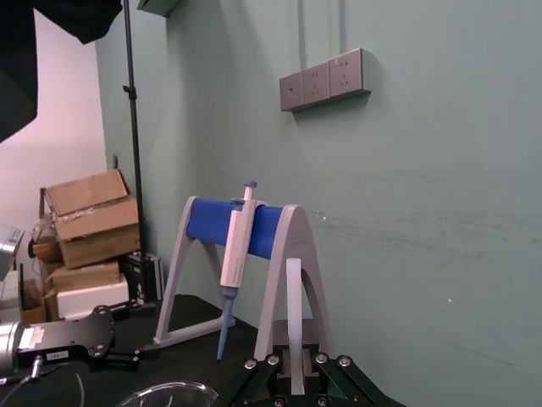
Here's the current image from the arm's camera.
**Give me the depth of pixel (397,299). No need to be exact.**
73 centimetres.

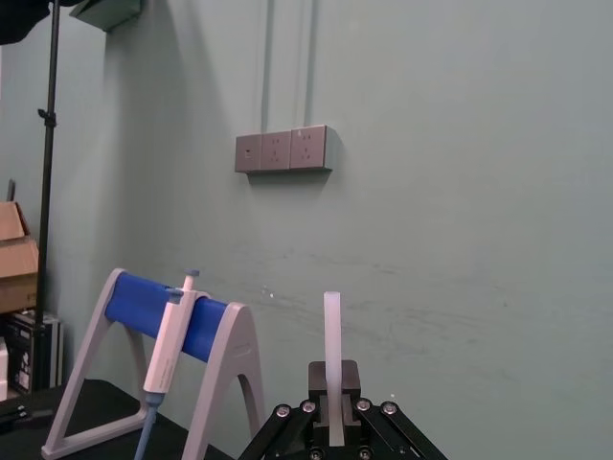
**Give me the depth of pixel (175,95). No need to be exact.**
112 centimetres.

